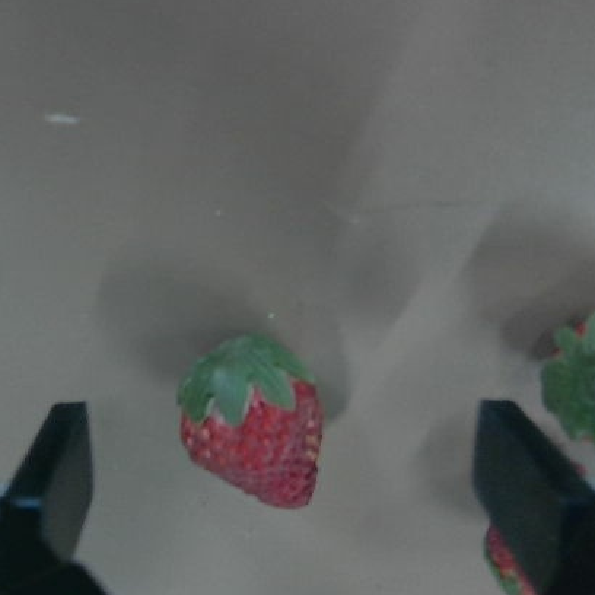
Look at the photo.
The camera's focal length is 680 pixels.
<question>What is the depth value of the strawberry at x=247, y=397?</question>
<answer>Its depth is about 139 millimetres.</answer>
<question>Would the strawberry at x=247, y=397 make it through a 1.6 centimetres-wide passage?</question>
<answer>No</answer>
